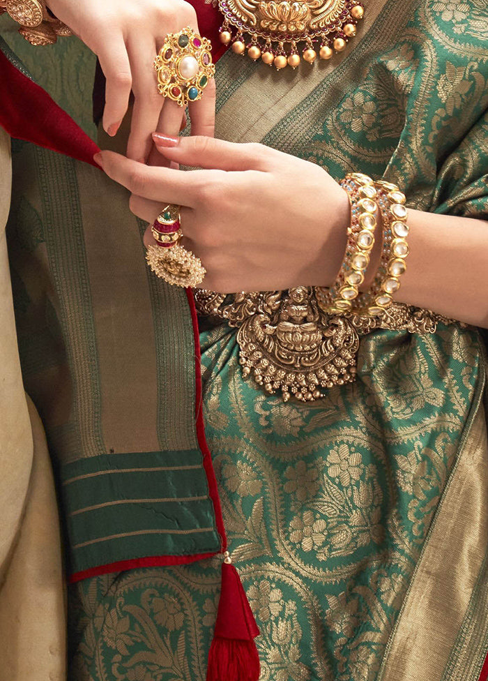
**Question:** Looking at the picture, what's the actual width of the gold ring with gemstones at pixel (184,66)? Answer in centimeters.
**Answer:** I'd put it at 3cm.

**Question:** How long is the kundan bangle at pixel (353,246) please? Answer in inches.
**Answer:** Maybe 3in.

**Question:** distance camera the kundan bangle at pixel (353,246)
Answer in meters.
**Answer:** I'd estimate 0.48m.

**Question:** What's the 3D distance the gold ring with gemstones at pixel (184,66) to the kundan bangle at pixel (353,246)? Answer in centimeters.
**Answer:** 12cm

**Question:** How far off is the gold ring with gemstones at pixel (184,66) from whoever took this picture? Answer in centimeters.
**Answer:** Estimated at 46cm.

